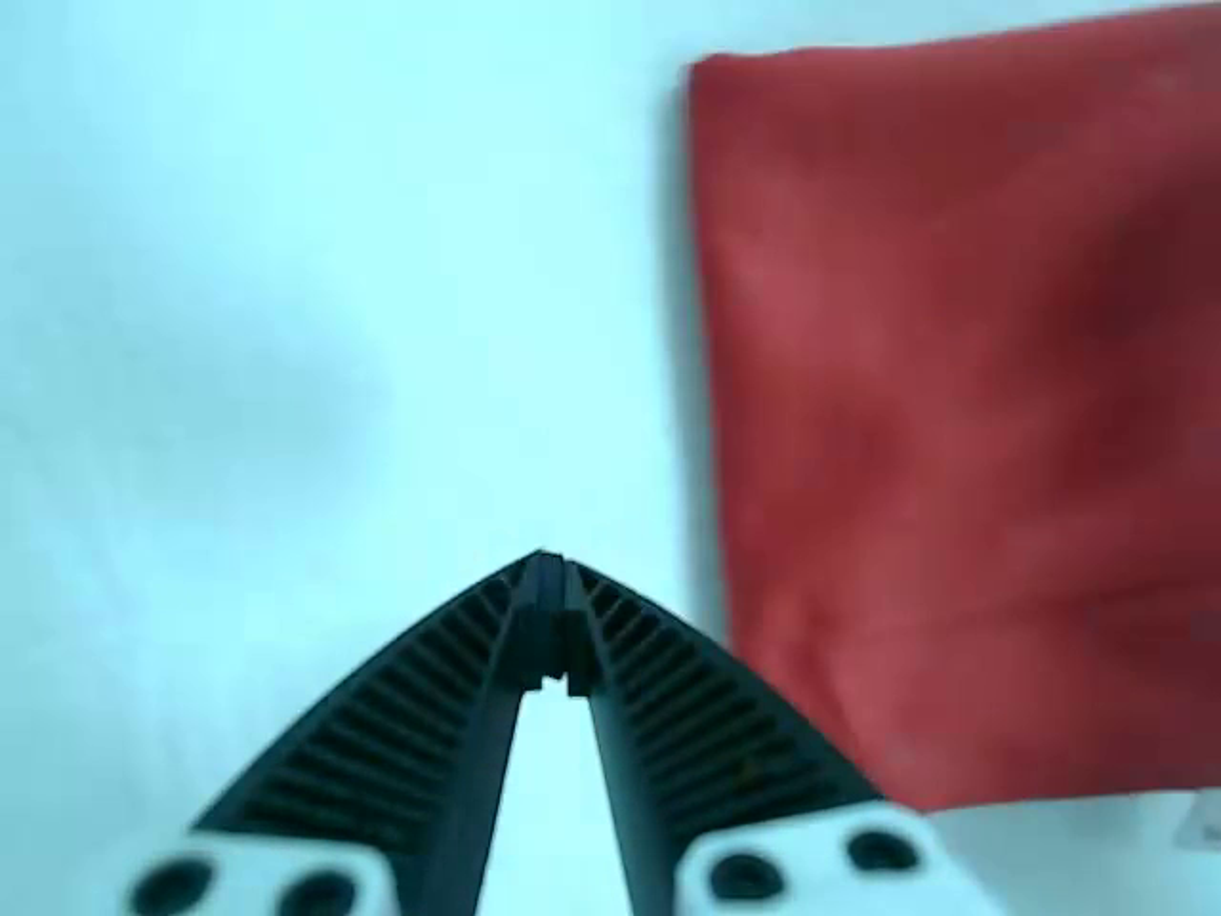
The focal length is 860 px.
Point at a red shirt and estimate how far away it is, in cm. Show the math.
Location: (952, 422)
Edges: (951, 43), (1010, 800)
Size in the image = √((1010 - 951)² + (800 - 43)²) = 759 px
Real size ≈ 16.3 cm
Depth = focal length · real size / size in the image = 860 · 16.3 / 759 = 18.5 cm
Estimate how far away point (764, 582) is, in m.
0.19
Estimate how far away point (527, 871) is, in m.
0.20
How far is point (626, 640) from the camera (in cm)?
11.0
